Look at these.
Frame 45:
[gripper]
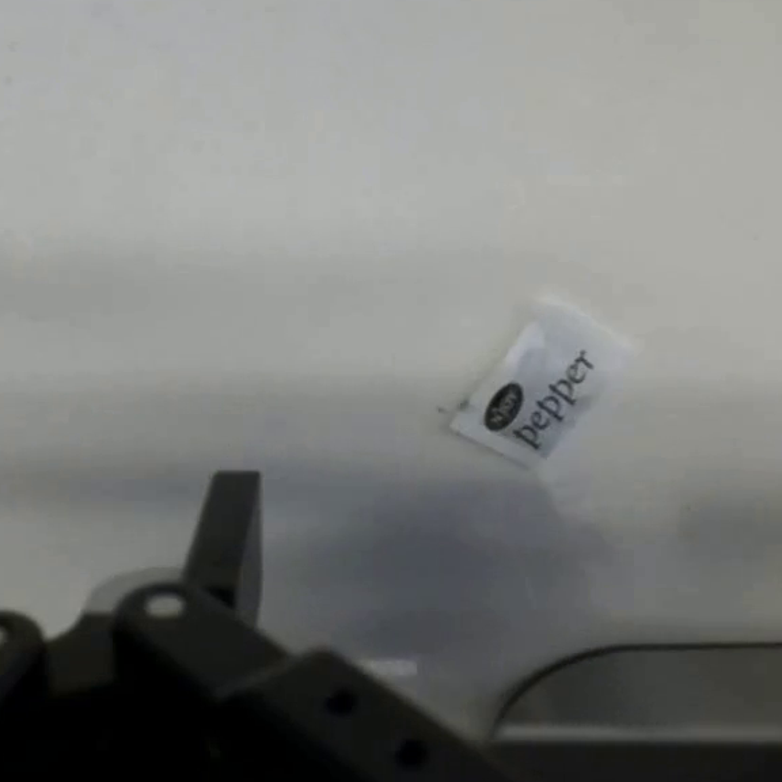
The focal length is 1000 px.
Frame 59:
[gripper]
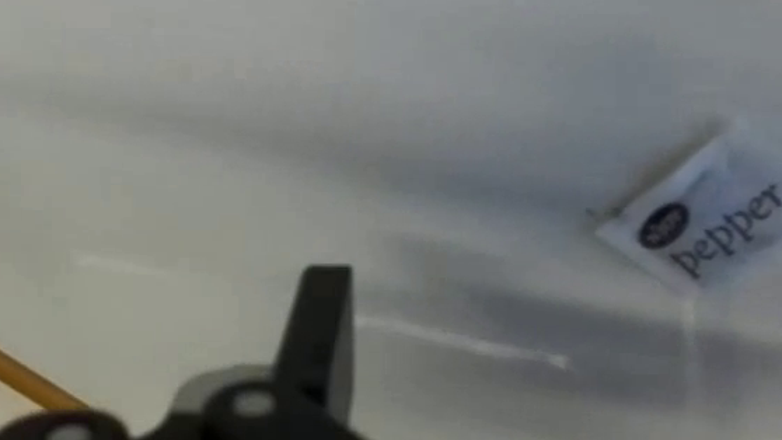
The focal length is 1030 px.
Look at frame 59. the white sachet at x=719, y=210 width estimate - 36 mm
